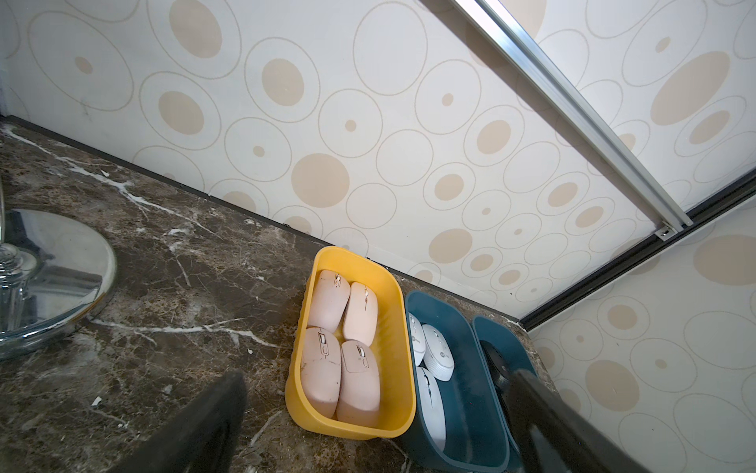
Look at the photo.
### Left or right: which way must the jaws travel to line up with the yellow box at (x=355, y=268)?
Left.

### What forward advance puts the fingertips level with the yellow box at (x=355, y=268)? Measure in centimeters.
33.3 cm.

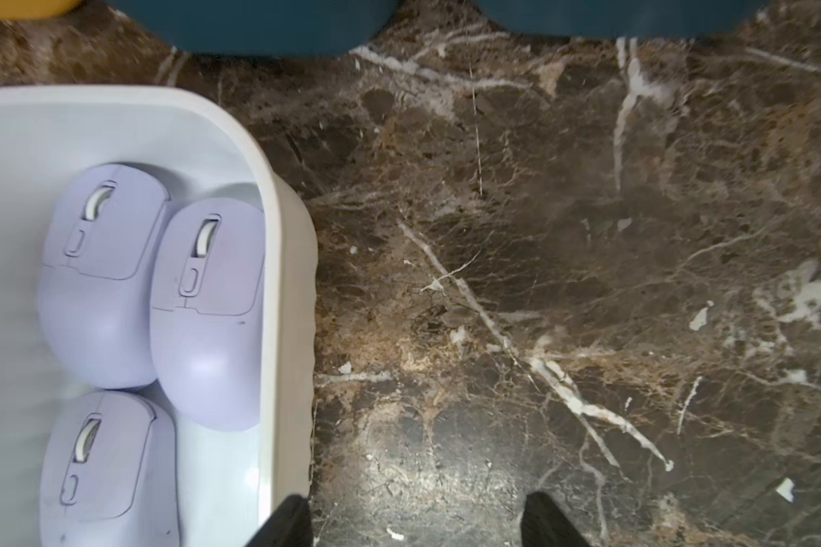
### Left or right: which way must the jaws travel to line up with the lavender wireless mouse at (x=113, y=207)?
Left.

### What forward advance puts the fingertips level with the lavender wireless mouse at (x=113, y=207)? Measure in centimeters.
11.4 cm.

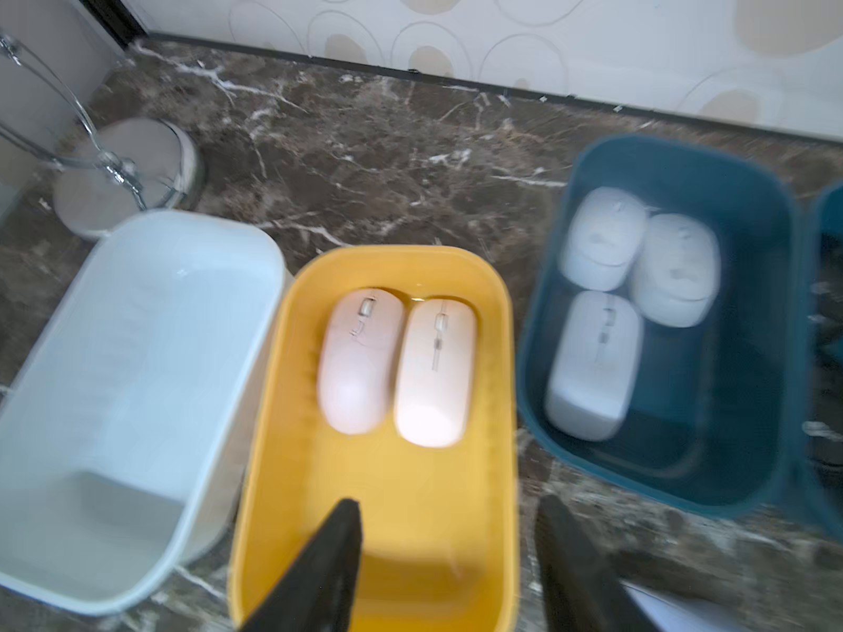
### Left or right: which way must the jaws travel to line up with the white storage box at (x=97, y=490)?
Left.

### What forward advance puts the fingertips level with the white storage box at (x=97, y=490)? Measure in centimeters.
13.1 cm.

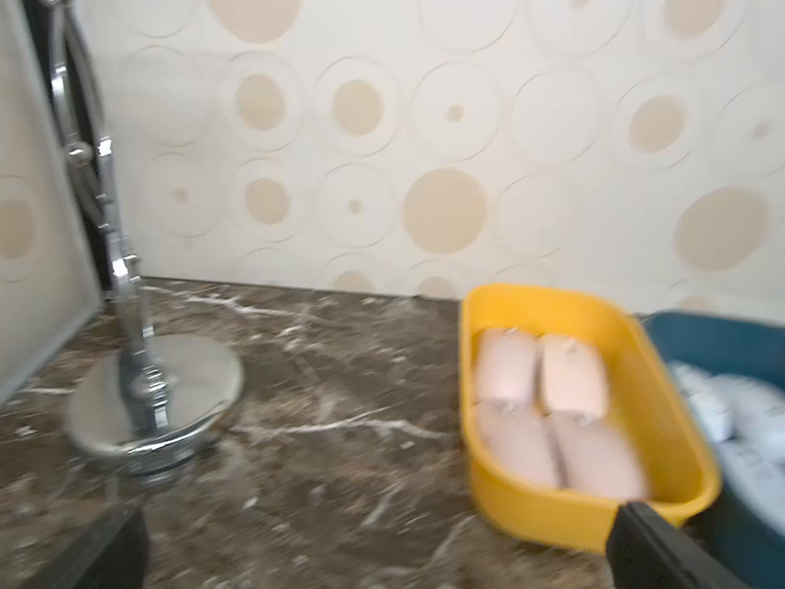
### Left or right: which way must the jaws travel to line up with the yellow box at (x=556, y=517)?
Right.

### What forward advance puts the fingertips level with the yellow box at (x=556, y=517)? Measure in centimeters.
13.4 cm.

